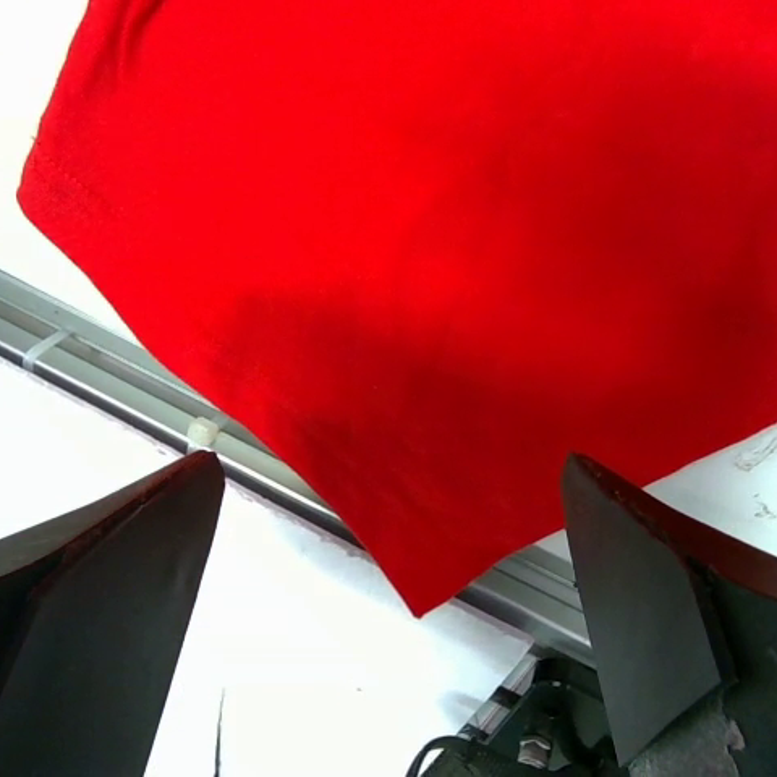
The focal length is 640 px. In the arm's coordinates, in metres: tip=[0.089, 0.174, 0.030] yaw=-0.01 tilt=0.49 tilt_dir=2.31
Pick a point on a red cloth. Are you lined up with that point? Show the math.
Red cloth: pixel (458, 243)
Where the gripper would land: (422, 421)
Gap right in the image ~ 0.008 m
Gap up in the image ~ 0.048 m
Image right, in the arm's axes = (cos(yaw), sin(yaw)) = (cos(-0.01), sin(-0.01)) = (1.000, -0.010)
Image up, in the arm's axes = (-sin(yaw), cos(yaw)) = (0.010, 1.000)
Move = gap right * image right + gap up * image up = 0.008 * (1.000, -0.010) + 0.048 * (0.010, 1.000) = (0.008, 0.048) m
Goal = tip + move = (0.089, 0.174) + (0.008, 0.048) = (0.097, 0.222) m
Distance to move = sqrt(0.008**2 + 0.048**2) = 0.049 m
Lined up (within 0.02 m)? 0.049 >= 0.02, so no
